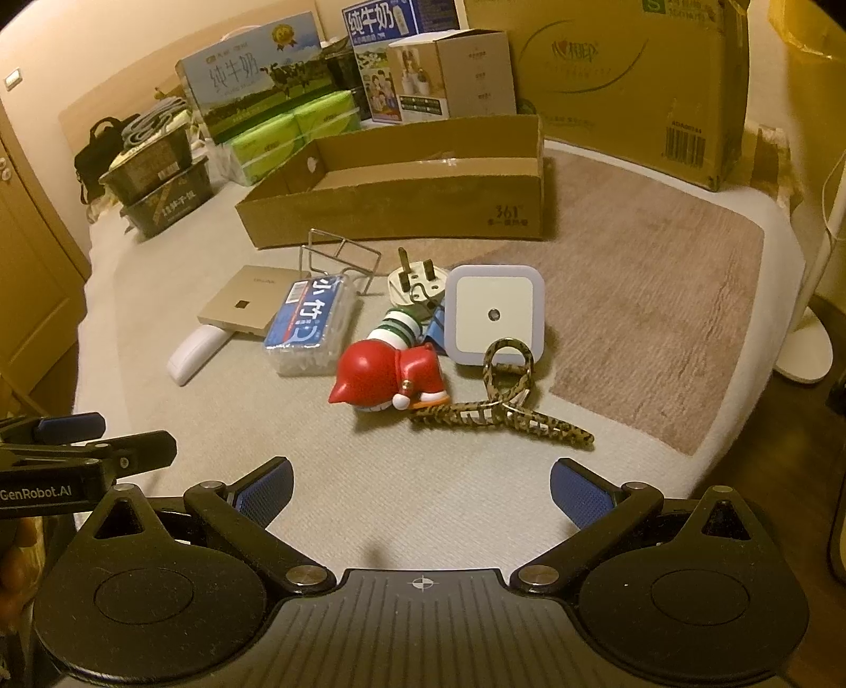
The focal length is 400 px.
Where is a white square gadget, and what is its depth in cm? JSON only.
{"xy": [489, 302], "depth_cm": 24.7}
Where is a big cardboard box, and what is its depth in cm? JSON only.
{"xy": [444, 161], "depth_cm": 50.3}
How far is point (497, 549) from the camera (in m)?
0.190
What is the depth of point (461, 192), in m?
0.329
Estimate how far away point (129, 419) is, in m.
0.305
